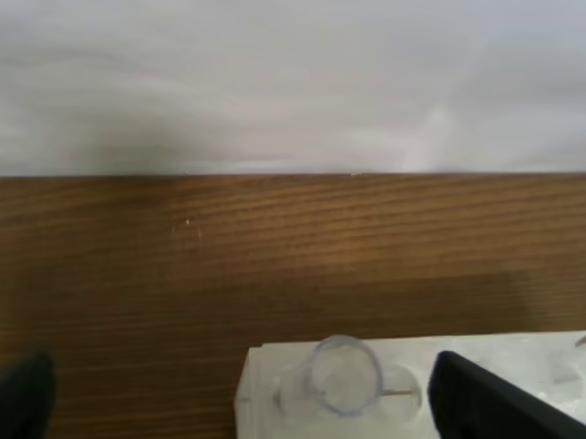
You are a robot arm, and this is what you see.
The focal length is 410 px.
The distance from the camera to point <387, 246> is 0.27 meters.
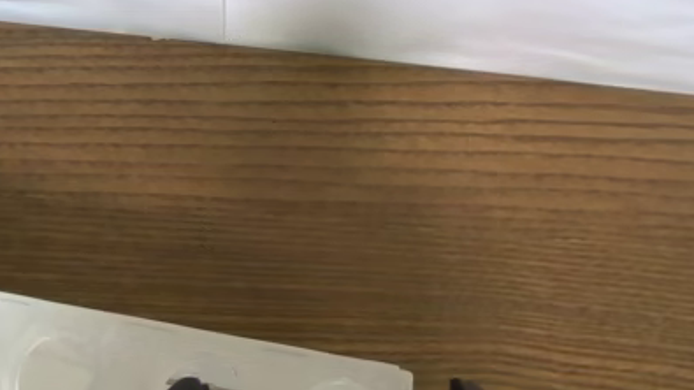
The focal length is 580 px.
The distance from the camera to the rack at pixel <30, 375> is 0.12 meters.
